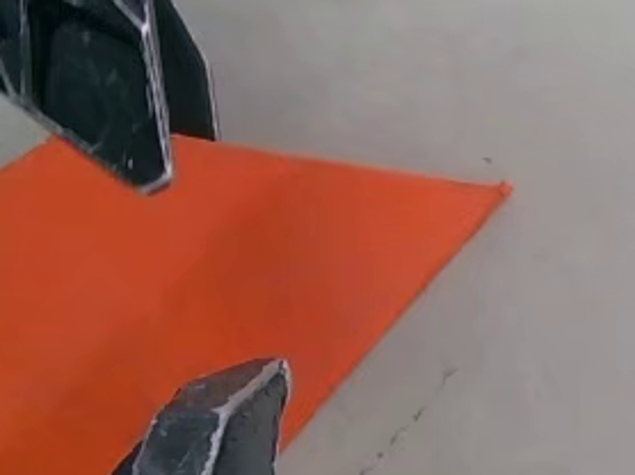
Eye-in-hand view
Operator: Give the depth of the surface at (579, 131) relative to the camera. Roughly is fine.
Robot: approximately 22 cm
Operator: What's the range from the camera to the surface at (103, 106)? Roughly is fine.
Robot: approximately 12 cm
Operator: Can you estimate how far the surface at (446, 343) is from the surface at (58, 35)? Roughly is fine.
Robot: approximately 10 cm
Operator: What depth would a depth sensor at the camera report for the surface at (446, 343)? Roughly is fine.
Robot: approximately 19 cm
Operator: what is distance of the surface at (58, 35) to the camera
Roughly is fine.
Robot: approximately 12 cm
